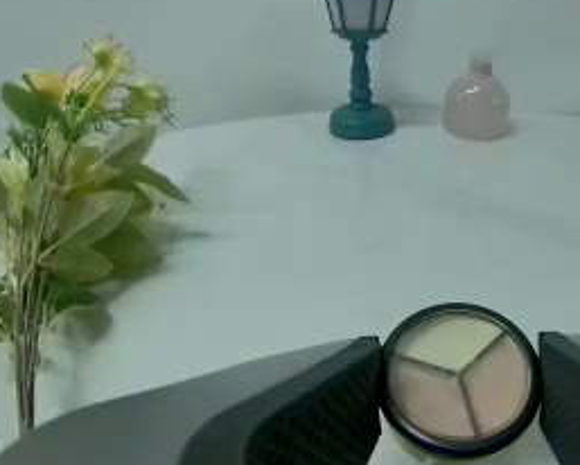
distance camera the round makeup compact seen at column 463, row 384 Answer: 0.097 m.
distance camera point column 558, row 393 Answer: 0.079 m.
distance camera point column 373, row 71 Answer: 0.412 m.
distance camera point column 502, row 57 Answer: 0.334 m.
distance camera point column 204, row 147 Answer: 0.405 m.
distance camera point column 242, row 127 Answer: 0.439 m.
